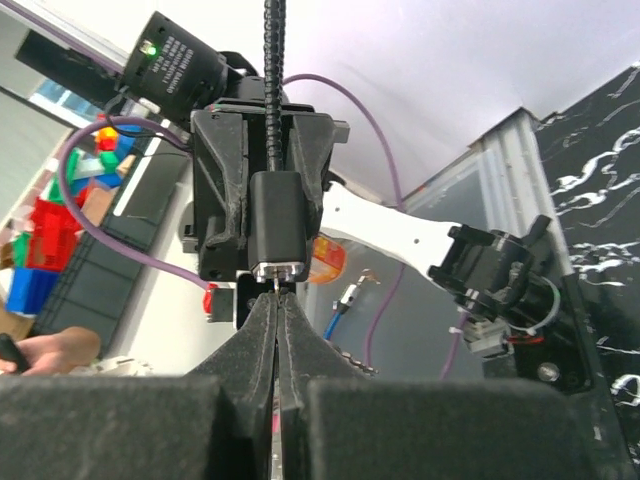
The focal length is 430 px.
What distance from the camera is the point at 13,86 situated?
102.76 inches

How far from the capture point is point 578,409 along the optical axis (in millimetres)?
428

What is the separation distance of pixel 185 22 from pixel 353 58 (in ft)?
0.793

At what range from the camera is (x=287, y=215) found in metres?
0.140

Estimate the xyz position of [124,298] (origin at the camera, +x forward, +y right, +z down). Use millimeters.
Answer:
(2122, -996, 298)

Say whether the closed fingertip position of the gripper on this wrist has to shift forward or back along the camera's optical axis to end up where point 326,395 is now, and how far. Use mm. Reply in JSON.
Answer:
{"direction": "back", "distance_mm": 115}

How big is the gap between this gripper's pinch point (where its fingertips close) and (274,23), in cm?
9.1

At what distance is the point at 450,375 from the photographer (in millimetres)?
562

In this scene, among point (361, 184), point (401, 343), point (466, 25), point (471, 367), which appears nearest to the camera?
point (471, 367)

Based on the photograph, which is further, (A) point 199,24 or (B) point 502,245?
(A) point 199,24

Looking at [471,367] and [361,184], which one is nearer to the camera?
[471,367]

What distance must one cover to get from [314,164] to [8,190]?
2.753 m

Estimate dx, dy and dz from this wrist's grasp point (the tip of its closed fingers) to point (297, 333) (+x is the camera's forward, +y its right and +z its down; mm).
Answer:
(-47, 9, 1)

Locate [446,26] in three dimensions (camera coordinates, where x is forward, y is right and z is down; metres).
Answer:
(0.583, 0.164, -0.280)

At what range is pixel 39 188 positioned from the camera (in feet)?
7.793

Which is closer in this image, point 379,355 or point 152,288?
point 379,355

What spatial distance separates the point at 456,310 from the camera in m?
0.601

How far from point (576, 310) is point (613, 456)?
0.140 metres

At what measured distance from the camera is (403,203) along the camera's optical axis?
832 mm

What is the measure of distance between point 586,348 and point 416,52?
0.423 m

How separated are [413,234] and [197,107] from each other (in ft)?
0.929

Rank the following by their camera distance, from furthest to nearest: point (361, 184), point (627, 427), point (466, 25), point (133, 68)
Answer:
point (361, 184), point (466, 25), point (627, 427), point (133, 68)

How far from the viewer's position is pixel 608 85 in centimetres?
57.4

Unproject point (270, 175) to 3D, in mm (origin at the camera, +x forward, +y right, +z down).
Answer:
(143, -17, -21)

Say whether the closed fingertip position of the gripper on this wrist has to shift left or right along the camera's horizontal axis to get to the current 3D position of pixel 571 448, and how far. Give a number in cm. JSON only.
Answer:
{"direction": "right", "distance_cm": 3.2}

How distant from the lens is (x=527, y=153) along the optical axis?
2.079ft

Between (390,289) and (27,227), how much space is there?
85.52 inches
